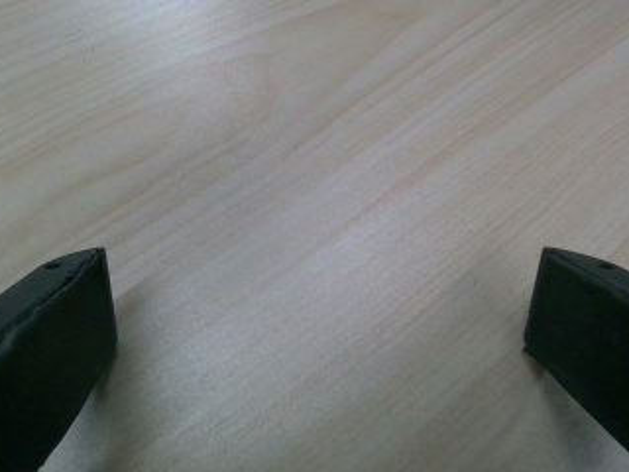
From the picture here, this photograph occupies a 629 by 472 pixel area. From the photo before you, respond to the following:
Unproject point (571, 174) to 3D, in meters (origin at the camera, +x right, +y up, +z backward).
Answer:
(0.073, 0.018, -0.128)

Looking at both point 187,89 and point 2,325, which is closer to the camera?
point 2,325

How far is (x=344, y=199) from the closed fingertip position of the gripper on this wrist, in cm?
2.0

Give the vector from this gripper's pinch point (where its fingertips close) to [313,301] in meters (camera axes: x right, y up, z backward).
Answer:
(0.000, -0.009, 0.009)

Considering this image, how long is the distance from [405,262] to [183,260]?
57mm

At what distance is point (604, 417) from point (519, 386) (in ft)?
0.09

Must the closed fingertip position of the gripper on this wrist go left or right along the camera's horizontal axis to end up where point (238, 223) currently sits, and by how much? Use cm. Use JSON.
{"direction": "left", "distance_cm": 2.0}

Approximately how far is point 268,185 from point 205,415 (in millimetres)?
61

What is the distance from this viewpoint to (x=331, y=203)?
4.63 inches

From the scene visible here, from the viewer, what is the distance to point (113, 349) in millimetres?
92

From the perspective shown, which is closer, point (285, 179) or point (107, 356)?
point (107, 356)

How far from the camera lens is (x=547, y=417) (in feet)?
0.32

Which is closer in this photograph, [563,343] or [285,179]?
[563,343]

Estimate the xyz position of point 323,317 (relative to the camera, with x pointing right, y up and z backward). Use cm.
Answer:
(0.2, -2.0, -10.3)

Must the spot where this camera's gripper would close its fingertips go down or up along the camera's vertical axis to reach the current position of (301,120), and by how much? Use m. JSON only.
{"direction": "up", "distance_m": 0.042}

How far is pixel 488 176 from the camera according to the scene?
12.6cm

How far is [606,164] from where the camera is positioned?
0.428 ft

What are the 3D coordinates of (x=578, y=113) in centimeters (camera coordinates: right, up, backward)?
(8.2, 3.8, -13.9)

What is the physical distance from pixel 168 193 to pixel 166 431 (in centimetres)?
6.0

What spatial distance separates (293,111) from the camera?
0.430 ft

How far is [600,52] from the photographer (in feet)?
0.50

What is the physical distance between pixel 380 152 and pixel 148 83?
0.08 meters

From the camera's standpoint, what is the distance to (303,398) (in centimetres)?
9.5

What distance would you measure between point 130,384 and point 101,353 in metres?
0.02

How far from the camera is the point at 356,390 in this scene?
0.10m

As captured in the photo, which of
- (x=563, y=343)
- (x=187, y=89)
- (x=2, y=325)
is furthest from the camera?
(x=187, y=89)

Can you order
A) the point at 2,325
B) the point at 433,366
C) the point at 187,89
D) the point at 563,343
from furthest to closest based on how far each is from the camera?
1. the point at 187,89
2. the point at 433,366
3. the point at 563,343
4. the point at 2,325
